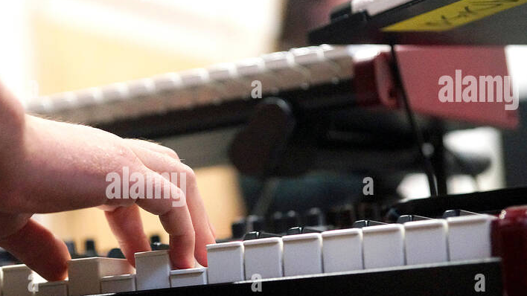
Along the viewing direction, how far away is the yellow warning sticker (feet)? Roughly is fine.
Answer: about 4 ft
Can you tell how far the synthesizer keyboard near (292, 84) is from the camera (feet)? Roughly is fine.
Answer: about 5 ft
